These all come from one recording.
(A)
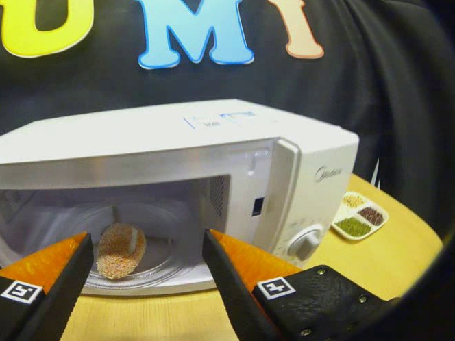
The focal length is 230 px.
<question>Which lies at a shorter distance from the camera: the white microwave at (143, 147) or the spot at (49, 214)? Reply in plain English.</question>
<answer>The white microwave at (143, 147) is closer.</answer>
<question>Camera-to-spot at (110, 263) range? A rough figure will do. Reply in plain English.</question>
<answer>Approximately 220 mm.</answer>
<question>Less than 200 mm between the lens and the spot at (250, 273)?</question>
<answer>Yes.</answer>
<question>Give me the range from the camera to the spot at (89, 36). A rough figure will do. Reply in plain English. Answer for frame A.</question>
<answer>I'd say 368 mm.</answer>
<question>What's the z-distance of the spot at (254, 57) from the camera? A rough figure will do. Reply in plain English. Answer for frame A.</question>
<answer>Roughly 562 mm from the viewpoint.</answer>
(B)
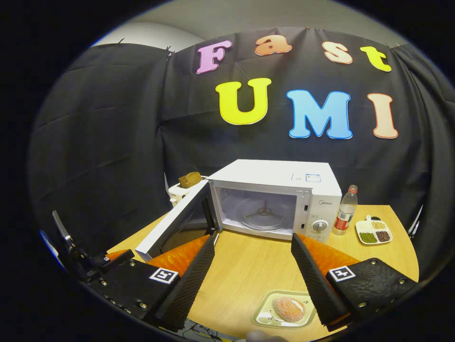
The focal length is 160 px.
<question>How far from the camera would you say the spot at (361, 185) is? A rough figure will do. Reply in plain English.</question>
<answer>Around 565 mm.</answer>
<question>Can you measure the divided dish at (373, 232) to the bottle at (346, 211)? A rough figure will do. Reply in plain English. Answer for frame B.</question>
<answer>I'd say 186 mm.</answer>
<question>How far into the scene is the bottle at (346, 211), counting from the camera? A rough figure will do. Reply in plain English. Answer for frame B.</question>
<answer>374 mm from the camera.</answer>
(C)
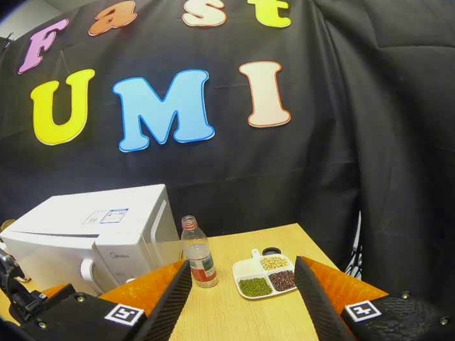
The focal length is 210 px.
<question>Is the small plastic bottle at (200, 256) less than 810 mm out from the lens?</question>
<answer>Yes.</answer>
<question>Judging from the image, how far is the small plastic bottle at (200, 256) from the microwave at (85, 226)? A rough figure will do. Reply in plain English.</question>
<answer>The distance is about 241 mm.</answer>
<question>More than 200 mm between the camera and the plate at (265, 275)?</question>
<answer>Yes.</answer>
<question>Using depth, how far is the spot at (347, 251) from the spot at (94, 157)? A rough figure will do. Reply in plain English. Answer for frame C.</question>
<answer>Best guess: 1141 mm.</answer>
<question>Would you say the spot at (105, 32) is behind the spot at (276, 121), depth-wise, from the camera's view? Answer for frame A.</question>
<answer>Yes.</answer>
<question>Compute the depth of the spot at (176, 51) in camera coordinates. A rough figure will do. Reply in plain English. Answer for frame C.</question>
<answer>Roughly 627 mm from the viewpoint.</answer>
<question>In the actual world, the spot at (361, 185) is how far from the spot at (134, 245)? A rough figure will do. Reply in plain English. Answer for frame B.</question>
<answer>Straight line: 1145 mm.</answer>
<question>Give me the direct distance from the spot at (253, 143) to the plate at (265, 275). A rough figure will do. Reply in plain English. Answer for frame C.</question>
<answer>I get 483 mm.</answer>
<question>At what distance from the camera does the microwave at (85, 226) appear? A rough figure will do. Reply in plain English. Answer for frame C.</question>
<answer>The depth is 297 mm.</answer>
